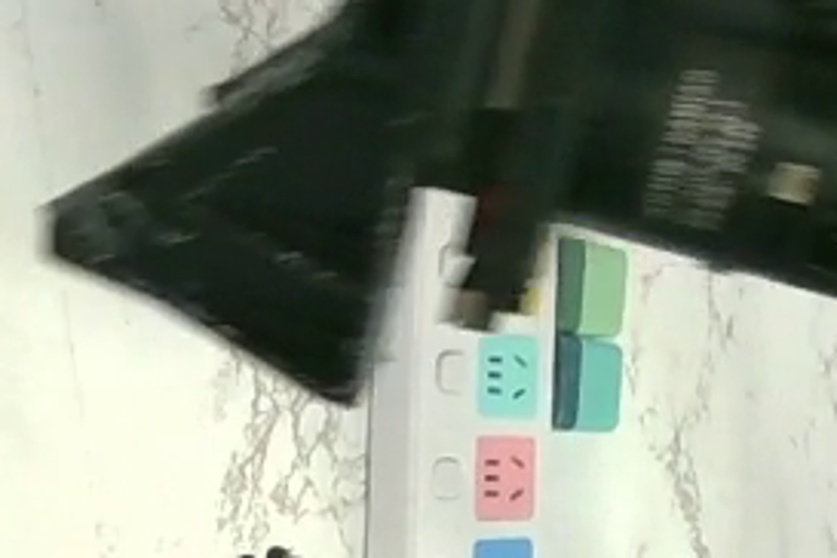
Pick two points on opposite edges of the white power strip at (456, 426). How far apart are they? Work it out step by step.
True span ≈ 7.7 cm
Edges: (368, 423), (546, 430)
Span in pixels = √((546 − 368)² + (430 − 423)²) = 178 px
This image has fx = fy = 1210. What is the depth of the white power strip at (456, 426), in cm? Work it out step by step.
Distance from the camera = focal length × true span / span in pixels = 1210 × 7.7 / 178 = 52.3 cm
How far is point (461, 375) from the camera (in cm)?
47.9
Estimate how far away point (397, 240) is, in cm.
21.7
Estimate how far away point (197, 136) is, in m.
0.230
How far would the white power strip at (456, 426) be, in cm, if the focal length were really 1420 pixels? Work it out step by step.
Distance from the camera = focal length × true span / span in pixels = 1420 × 7.7 / 178 = 61.4 cm
